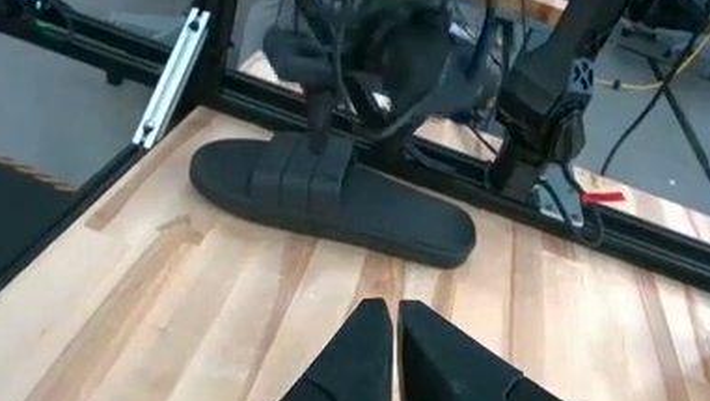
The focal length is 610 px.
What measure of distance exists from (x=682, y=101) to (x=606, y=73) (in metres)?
0.525

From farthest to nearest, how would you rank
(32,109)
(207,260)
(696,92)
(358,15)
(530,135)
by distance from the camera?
(696,92) > (32,109) > (530,135) > (207,260) > (358,15)

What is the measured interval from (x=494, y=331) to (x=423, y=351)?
18.22 inches

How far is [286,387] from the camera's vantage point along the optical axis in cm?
41.8

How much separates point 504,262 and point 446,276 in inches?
3.11

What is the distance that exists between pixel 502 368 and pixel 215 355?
37.6cm

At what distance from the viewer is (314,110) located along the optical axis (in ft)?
1.529

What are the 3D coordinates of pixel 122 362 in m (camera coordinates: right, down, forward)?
(-0.155, 0.108, 0.398)

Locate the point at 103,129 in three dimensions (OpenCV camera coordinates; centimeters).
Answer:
(-85.3, -23.9, 205.6)

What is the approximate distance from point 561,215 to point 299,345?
0.354 metres

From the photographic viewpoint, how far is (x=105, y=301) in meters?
0.434

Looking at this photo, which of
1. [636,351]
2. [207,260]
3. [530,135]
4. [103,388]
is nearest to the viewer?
[103,388]

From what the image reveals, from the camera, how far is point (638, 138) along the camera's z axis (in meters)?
3.250

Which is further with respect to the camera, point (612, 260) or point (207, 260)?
point (612, 260)

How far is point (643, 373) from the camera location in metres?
0.532

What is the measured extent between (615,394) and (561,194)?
246mm

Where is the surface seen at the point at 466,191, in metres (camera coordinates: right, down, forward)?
(0.122, -0.010, 0.668)

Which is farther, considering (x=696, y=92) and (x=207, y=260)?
(x=696, y=92)

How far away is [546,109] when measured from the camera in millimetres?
587

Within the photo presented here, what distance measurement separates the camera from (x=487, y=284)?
1.879 ft

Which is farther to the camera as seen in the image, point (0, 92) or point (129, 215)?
point (0, 92)

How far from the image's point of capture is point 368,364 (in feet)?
0.258

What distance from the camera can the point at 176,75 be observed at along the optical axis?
0.613 meters
